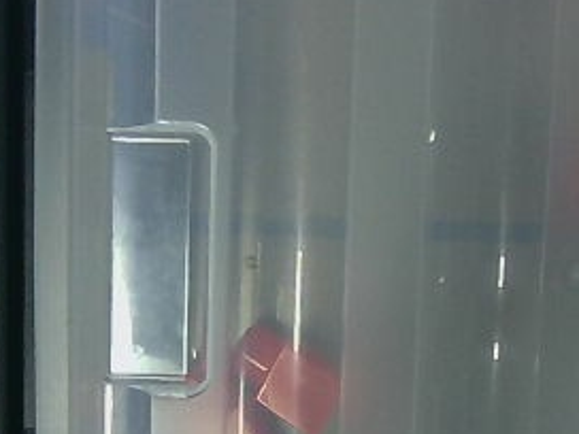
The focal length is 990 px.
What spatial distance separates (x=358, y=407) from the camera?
0.252 m

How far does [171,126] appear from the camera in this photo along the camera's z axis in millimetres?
258

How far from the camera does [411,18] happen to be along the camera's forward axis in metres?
0.247

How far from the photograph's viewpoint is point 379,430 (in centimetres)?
25.2

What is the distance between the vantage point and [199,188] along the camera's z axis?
10.15 inches

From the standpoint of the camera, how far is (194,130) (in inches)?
10.11

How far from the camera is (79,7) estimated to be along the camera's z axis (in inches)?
10.05
